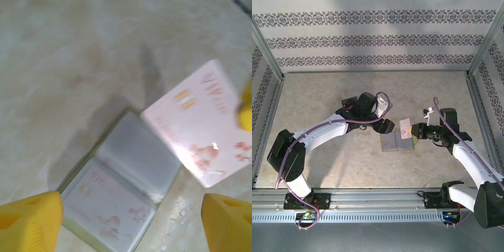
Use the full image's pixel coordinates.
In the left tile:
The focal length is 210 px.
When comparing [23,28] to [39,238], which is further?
[23,28]

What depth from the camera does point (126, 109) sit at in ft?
0.910

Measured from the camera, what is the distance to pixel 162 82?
12.21 inches

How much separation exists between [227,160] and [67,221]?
16.5 cm

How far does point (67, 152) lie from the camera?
0.782ft

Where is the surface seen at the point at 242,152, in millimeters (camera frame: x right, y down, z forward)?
(84, 19, 146)

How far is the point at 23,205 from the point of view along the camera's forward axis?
0.077m

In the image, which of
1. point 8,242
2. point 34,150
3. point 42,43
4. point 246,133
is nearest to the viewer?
point 8,242

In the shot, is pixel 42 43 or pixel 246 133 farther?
pixel 42 43

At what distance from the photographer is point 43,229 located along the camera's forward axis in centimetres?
7.6

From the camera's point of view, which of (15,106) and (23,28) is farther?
(23,28)

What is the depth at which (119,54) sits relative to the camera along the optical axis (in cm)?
30.2

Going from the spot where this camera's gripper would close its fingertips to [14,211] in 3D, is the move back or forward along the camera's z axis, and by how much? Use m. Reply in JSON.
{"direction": "back", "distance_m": 0.021}

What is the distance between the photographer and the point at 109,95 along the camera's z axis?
277 mm

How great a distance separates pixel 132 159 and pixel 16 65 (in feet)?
0.595

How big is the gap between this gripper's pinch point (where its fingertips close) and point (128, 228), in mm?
151

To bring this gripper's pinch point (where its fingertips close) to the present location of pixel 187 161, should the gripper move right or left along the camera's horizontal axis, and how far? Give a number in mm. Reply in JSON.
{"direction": "right", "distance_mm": 41}

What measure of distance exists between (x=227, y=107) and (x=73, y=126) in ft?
0.577

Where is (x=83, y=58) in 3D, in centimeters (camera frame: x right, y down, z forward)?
(-5.8, -9.1, 28.2)

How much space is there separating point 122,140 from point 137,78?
10.1cm

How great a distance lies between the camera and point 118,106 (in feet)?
0.905

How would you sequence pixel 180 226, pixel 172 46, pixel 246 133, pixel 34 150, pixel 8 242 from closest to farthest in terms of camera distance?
pixel 8 242 < pixel 246 133 < pixel 34 150 < pixel 180 226 < pixel 172 46

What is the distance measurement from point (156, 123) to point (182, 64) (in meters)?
0.234

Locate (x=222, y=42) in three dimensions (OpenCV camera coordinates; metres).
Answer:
(0.181, -0.157, 0.382)

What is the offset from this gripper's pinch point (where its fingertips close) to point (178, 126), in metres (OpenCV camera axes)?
(0.032, -0.035, 0.042)

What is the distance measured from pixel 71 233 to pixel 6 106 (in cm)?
15.6

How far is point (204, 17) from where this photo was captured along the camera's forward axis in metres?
0.388
